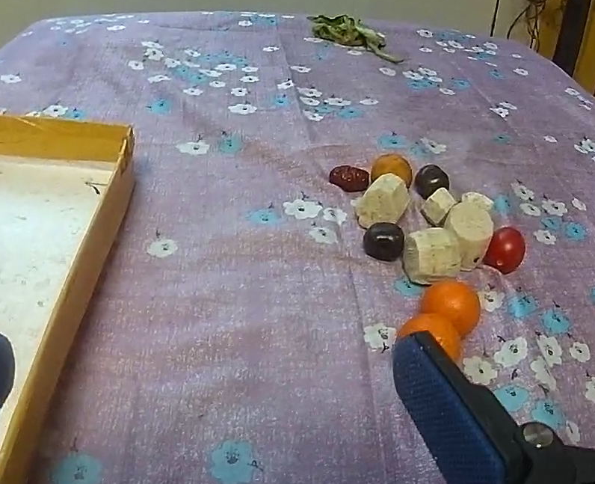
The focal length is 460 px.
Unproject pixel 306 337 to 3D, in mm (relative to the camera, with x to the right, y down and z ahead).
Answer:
(6, 51, 242)

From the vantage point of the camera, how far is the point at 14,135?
30.1cm

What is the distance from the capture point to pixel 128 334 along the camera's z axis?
22.6 centimetres

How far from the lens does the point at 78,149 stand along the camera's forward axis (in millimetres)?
313

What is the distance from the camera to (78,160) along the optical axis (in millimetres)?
318

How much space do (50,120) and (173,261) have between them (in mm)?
151

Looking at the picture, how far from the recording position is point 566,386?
0.761ft

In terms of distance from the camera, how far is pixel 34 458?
0.158m

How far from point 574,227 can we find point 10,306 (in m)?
0.423

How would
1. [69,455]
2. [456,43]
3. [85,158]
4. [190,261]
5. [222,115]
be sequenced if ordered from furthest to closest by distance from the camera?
[456,43] → [222,115] → [85,158] → [190,261] → [69,455]

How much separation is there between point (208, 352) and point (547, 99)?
57.5 cm

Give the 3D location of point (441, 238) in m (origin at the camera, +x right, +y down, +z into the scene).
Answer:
(0.088, -0.001, 0.270)

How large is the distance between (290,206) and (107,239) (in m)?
0.129

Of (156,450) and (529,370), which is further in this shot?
(529,370)

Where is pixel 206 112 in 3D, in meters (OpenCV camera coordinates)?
(-0.083, -0.121, 0.413)

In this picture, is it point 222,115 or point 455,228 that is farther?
point 222,115

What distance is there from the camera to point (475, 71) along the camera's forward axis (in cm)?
59.4

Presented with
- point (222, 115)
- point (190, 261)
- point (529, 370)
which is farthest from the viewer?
point (222, 115)

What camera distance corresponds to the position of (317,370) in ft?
0.748

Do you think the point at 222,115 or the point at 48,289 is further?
the point at 222,115

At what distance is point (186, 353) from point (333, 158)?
21.1cm

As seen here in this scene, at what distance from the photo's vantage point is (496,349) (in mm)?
248

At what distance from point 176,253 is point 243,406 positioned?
110 millimetres
